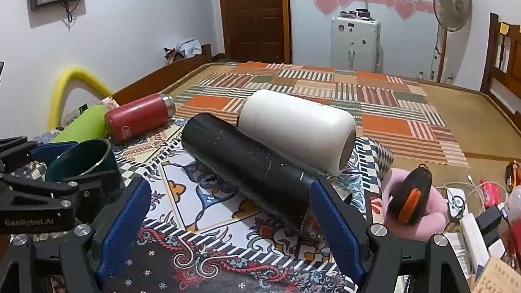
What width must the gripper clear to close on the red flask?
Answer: 63 millimeters
